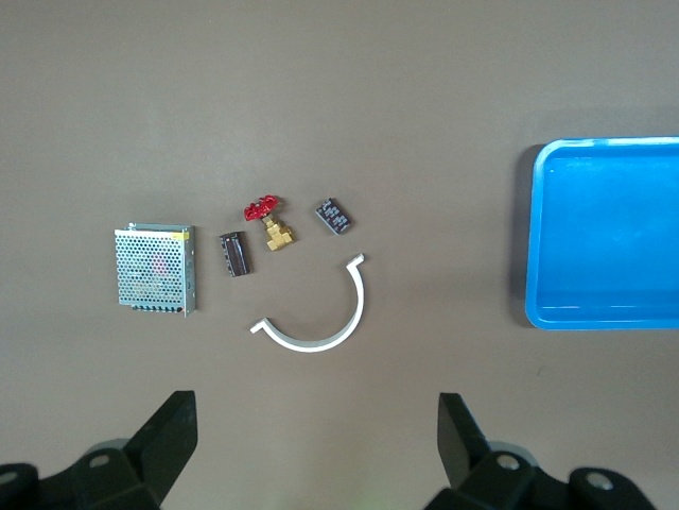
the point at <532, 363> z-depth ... 24.7 inches
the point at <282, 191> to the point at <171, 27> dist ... 10.5 inches
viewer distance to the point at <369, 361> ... 25.1 inches
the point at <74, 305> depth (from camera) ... 25.1 inches
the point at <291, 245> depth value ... 23.9 inches
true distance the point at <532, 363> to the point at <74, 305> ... 28.2 inches
